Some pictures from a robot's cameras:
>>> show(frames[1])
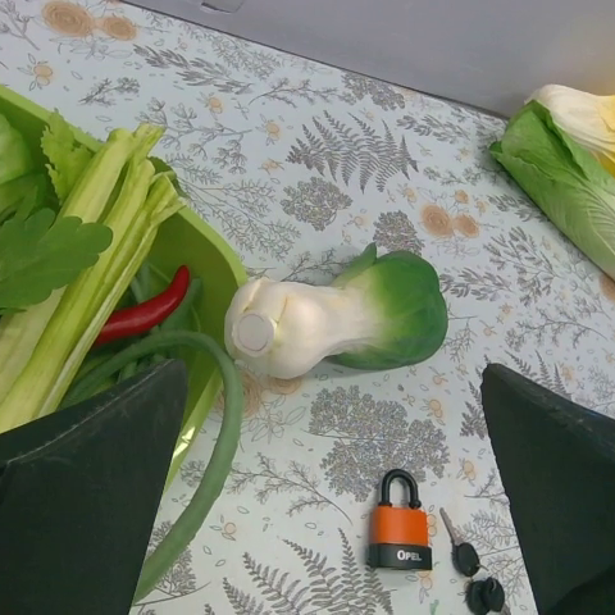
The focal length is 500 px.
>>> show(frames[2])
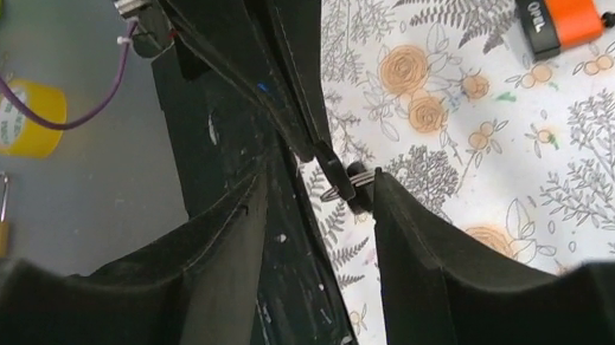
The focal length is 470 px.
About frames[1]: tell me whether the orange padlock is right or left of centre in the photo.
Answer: right
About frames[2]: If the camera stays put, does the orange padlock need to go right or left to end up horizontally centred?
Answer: left
